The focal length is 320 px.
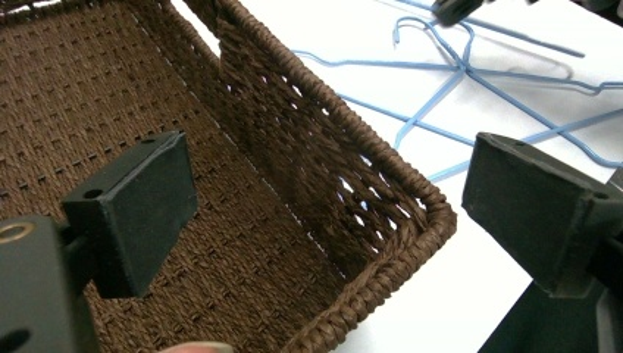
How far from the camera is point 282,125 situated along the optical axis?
16.1 cm

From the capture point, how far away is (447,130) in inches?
11.52

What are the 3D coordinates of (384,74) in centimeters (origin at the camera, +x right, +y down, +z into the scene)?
(7.3, -10.3, 32.2)

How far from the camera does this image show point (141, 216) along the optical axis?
0.235 ft

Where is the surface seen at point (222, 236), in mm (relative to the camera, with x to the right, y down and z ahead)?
(-58, 38, 206)

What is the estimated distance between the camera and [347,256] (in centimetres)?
17.6

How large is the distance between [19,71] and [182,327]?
248 mm

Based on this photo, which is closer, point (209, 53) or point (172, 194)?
point (172, 194)

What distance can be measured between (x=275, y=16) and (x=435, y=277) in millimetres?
302

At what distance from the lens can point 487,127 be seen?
11.91 inches

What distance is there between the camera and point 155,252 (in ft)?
0.252

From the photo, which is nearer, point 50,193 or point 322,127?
point 322,127

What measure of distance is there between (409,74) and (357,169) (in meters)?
0.242

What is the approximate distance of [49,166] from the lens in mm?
216

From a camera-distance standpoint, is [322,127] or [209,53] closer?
[322,127]

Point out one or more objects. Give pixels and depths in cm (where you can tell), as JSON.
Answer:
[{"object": "blue hangers", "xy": [463, 71]}, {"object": "basket", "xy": [307, 169], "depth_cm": 16.3}]

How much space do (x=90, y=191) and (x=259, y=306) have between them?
0.473 ft

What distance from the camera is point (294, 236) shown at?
0.214 meters
